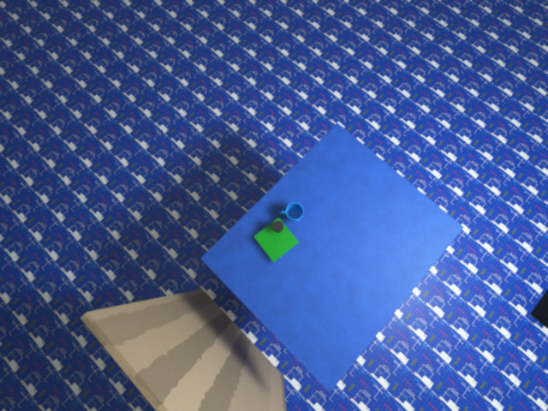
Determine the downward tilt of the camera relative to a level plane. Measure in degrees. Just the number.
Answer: 76
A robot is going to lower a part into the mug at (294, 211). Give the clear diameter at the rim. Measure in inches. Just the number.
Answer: 2.7
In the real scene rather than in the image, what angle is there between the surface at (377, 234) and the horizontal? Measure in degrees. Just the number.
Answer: 0
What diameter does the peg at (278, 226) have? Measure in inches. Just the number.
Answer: 1.7
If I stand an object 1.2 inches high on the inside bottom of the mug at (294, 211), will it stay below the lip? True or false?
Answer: true
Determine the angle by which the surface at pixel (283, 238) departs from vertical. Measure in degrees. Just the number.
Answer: 90
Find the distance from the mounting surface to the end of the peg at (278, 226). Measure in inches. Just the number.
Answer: 1.7
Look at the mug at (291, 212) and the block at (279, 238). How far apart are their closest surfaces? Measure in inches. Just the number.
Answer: 0.5
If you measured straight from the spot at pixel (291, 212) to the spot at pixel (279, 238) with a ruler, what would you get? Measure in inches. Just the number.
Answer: 5.0
